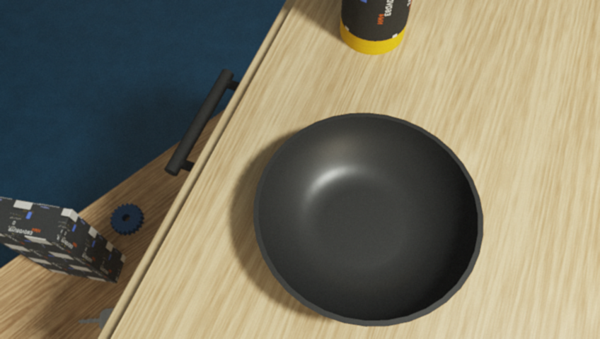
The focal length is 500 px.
depth of the gear at [124, 215]
[metres]
Answer:
0.699 m
depth of the box at [58, 240]
[metres]
Answer:
0.512 m
depth of the spot at pixel [87, 275]
[metres]
Answer:
0.654 m
depth of the bowl at [368, 219]
[metres]
Answer:
0.309 m
